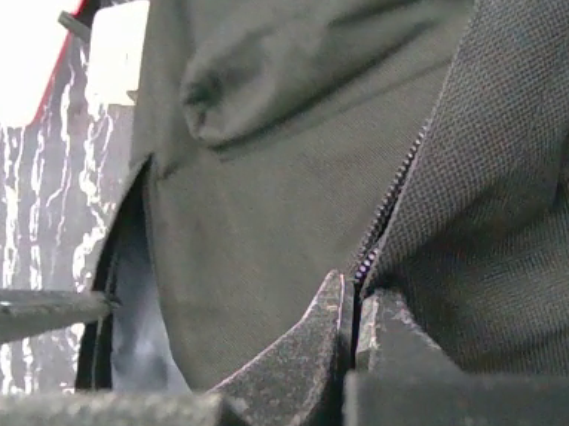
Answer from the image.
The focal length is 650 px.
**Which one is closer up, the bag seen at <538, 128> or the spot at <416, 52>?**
The bag seen at <538, 128>.

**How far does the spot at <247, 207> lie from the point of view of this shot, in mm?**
About 320 mm.

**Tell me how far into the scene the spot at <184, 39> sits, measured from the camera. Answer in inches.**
About 14.4 in.

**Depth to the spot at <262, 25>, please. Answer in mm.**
About 298 mm.

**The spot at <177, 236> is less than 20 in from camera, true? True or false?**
True.

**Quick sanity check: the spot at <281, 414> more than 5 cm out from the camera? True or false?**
True.

